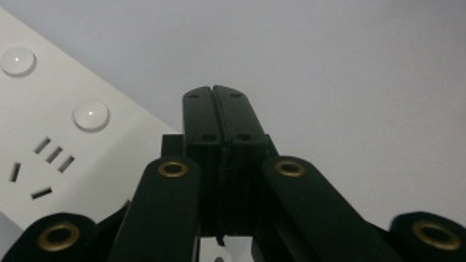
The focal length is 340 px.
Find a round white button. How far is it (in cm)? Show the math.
Position in the image: (18, 60)
Endpoints: (0, 62), (35, 62)
Size in pixels = 35 - 0 = 35 px
Actual size ≈ 1.5 cm
Distance = focal length * actual size / size in pixels = 340 * 1.5 / 35 = 14.6 cm
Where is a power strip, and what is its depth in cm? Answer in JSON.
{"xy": [48, 141], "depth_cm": 14.0}
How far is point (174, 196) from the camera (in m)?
0.067
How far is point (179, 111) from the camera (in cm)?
18.5
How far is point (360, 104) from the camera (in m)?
0.200
